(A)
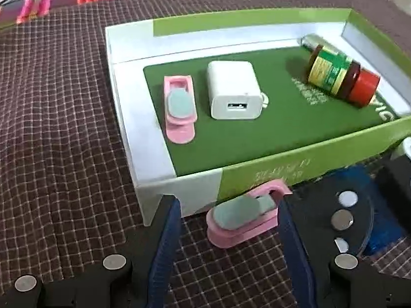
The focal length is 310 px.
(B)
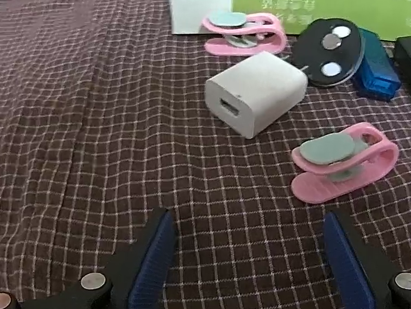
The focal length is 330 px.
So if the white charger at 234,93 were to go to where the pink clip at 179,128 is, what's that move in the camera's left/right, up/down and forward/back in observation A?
Left 34mm; down 22mm; back 3mm

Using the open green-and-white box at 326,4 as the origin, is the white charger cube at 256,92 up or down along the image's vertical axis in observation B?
Down

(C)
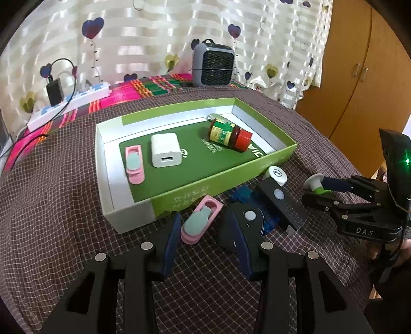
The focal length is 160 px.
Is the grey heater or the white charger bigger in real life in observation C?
The grey heater

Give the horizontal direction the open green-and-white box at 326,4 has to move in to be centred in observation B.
Left

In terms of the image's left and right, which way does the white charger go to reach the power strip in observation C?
Left

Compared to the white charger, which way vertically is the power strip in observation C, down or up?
Up

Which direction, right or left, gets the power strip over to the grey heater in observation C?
Right

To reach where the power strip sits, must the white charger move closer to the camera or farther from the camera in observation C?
Farther

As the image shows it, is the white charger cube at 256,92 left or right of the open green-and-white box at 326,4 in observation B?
Left

